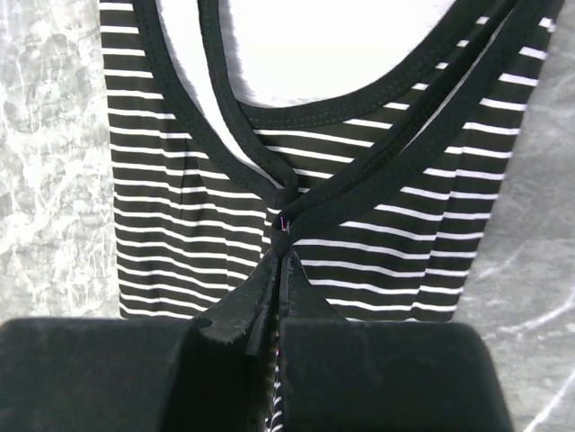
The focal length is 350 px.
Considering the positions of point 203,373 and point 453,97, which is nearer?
point 203,373

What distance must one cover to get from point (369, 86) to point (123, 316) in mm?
210

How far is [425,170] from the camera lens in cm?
16.2

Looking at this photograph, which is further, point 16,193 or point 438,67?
point 16,193

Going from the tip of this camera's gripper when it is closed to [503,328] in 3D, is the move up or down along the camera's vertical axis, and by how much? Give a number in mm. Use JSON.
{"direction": "down", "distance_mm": 40}

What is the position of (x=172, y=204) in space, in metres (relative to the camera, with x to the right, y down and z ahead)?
(-0.069, -0.005, 0.199)

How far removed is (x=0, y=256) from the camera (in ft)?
0.84

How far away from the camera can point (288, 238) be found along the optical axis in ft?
0.58

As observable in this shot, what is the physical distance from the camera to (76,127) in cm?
20.8

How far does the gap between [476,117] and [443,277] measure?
0.255 feet

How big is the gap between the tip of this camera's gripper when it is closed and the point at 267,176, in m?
0.05

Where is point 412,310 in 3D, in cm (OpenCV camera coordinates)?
(6.2, 5.0, 18.5)

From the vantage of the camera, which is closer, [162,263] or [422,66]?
[422,66]

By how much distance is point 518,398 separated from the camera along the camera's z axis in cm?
18.9

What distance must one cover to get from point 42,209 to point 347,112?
0.21 metres

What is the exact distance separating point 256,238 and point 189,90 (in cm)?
8.3

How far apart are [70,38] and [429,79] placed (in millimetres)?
191

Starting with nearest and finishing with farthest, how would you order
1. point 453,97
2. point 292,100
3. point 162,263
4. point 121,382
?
point 121,382, point 453,97, point 292,100, point 162,263

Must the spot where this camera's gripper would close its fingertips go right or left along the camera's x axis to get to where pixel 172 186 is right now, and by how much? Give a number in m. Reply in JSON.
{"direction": "left", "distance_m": 0.062}

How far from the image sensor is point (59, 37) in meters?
0.19

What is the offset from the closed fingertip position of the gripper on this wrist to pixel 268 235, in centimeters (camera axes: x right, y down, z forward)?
(-0.9, -0.7, 3.8)

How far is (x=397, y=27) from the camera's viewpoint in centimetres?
15.3

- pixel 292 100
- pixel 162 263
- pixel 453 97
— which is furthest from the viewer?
pixel 162 263

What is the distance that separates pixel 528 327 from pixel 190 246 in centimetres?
18.4

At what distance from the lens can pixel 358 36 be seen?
6.21 inches

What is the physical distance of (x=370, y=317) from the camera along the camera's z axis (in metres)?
0.19

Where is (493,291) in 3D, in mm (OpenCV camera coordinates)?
(100, 39, 176)
